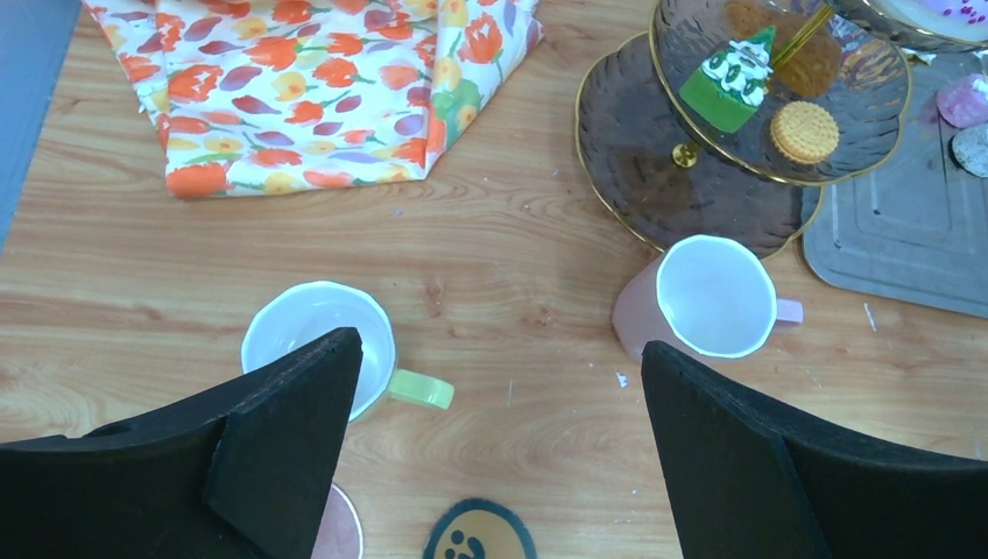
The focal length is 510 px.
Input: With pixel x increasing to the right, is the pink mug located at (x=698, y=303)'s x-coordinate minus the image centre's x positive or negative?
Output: positive
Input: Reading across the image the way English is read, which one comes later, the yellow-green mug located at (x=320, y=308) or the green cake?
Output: the green cake
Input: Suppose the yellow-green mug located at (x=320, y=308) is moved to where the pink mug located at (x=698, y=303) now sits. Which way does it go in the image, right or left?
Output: right
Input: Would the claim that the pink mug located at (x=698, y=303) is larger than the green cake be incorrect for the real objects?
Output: no
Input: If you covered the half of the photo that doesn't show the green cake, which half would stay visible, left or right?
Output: right
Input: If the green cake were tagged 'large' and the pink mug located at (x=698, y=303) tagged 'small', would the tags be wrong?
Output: yes
